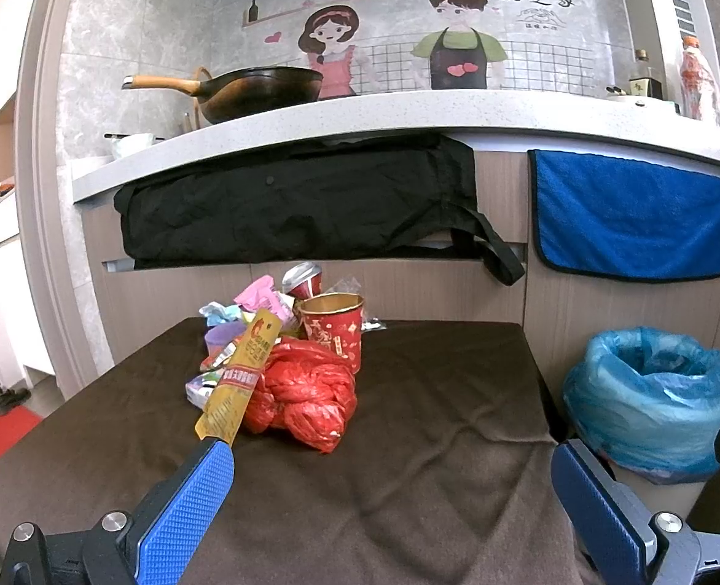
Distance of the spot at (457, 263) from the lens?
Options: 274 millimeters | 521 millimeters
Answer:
521 millimeters
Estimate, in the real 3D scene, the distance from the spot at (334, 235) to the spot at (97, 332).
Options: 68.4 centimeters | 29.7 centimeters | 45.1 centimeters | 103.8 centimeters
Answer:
68.4 centimeters
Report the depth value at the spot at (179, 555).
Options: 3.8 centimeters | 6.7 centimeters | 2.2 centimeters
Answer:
6.7 centimeters
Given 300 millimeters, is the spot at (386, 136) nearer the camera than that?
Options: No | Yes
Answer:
No
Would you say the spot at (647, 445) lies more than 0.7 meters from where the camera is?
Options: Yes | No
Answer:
No
